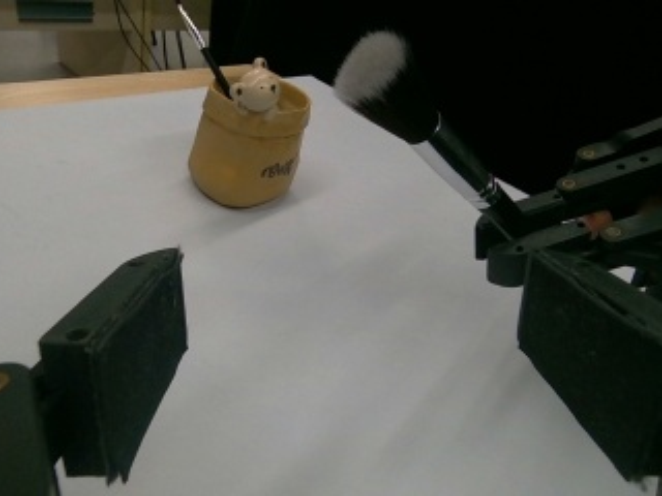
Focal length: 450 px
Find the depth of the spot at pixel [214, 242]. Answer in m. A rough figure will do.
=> Roughly 0.30 metres.
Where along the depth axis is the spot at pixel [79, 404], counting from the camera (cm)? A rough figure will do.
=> Estimated at 6 centimetres.
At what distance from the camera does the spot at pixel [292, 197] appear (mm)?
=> Close to 369 millimetres.
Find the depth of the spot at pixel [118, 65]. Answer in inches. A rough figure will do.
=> About 62 inches from the camera.
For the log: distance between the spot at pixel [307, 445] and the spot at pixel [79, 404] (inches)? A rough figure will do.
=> It comes to 6 inches.
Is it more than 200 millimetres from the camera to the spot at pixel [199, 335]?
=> yes
